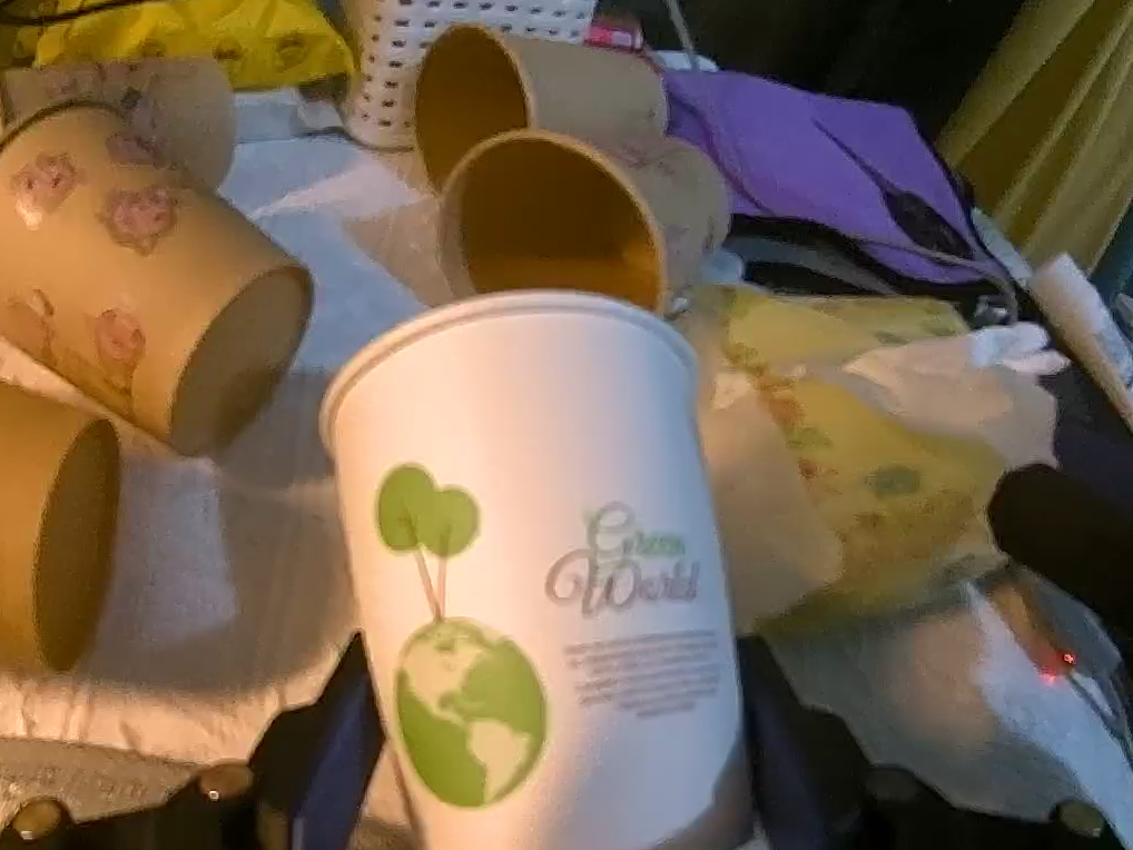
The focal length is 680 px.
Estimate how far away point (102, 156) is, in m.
0.120
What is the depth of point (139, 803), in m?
0.104
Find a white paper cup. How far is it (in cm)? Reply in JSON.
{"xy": [548, 585], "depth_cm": 8.9}
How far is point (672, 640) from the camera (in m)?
0.092
